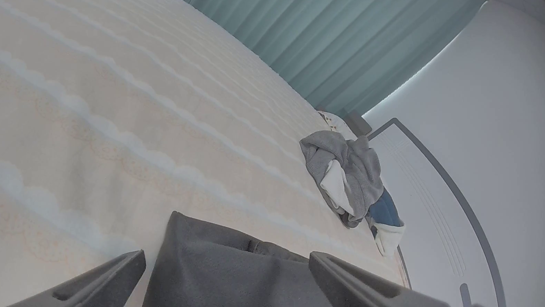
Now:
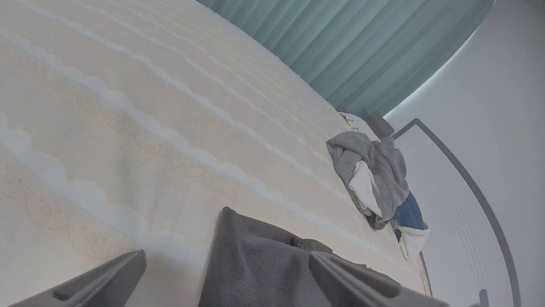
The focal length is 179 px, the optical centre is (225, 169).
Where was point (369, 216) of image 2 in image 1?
[341, 214]
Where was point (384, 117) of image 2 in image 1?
[363, 116]
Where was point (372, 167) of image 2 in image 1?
[345, 166]
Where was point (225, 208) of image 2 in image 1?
[174, 213]
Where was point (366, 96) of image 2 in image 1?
[345, 95]
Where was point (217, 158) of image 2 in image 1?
[174, 161]
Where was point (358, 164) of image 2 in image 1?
[331, 163]
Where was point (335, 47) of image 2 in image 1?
[316, 47]
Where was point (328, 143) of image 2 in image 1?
[301, 142]
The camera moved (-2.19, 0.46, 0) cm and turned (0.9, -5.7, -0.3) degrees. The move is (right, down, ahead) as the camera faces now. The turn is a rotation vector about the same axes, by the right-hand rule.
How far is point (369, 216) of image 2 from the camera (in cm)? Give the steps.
In image 1: (341, 214)
Lens distortion: too large to triangulate
Depth ≈ 30.4 cm
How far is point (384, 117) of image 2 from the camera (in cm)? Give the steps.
In image 1: (363, 116)
Lens distortion: too large to triangulate
Depth ≈ 125.1 cm
